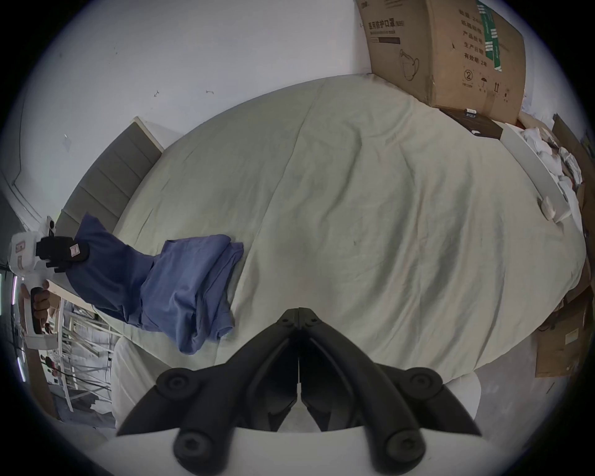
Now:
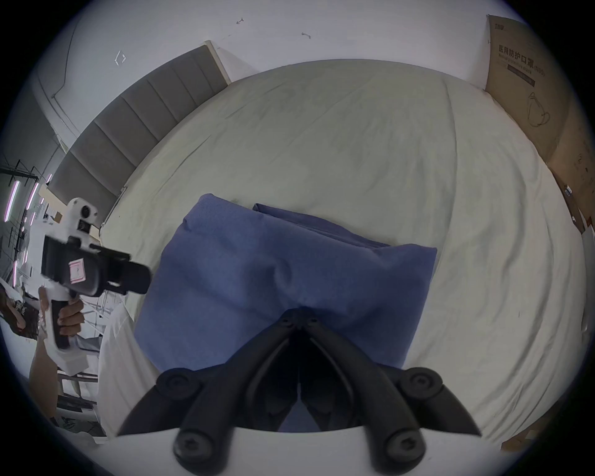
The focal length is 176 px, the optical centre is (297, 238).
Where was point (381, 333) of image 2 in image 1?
[225, 276]
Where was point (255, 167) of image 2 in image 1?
[178, 221]
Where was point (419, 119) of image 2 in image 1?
[269, 146]
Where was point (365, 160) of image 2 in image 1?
[227, 195]
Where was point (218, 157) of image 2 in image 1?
[160, 221]
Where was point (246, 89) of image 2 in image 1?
[173, 157]
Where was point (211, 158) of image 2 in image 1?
[157, 222]
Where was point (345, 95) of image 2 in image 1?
[228, 148]
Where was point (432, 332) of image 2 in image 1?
[257, 270]
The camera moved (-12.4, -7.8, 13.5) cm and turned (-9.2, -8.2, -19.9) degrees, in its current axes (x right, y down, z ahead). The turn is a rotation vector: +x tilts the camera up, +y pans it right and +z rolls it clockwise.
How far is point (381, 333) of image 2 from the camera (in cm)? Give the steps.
Match in image 1: (225, 276)
Lens distortion: too large to triangulate
Depth: about 9.7 cm
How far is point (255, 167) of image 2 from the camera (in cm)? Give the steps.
Match in image 1: (178, 221)
Lens distortion: too large to triangulate
Depth: about 21.8 cm
